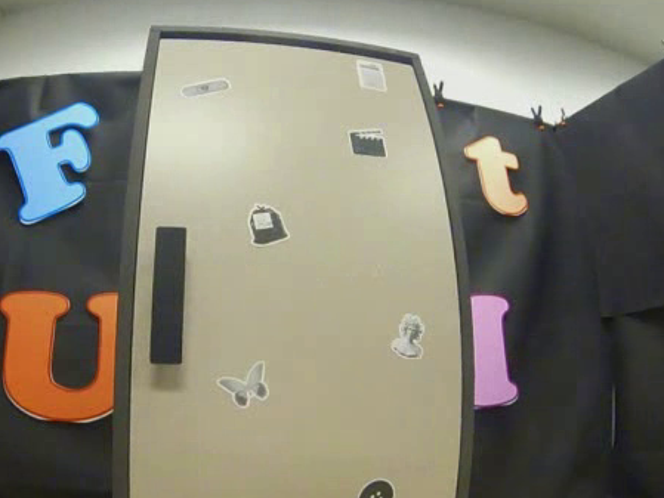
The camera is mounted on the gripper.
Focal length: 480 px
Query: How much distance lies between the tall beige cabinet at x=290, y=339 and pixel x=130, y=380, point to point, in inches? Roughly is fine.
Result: about 7 in
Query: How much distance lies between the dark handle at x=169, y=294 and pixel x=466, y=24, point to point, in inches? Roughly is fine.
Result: about 76 in
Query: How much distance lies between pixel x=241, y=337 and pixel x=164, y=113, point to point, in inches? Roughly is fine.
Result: about 12 in
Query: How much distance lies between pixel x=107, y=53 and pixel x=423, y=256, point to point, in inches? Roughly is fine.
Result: about 64 in
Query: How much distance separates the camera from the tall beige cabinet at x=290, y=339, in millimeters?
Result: about 463 mm
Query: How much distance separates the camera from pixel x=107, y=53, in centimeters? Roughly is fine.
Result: about 155 cm
